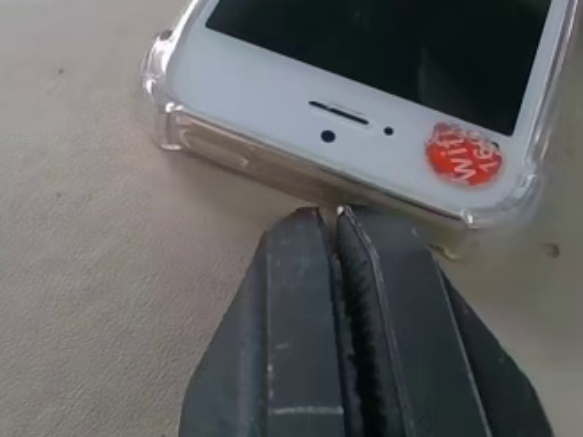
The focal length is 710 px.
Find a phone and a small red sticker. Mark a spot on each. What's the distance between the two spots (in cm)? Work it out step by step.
Phone: pixel (366, 49), depth ≈ 11.1 cm
Small red sticker: pixel (466, 159), depth ≈ 10.0 cm
Gap in the image plane ≈ 2.2 cm
Depth gap = 11.1 - 10.0 = 1.1 cm
Total distance = √(gap in the image plane² + depth gap²) = √(2.2² + 1.1²) = 2.5 cm
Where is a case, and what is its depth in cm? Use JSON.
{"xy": [462, 230], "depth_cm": 9.7}
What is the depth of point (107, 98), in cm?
11.2
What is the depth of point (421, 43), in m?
0.112
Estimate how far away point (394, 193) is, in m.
0.099
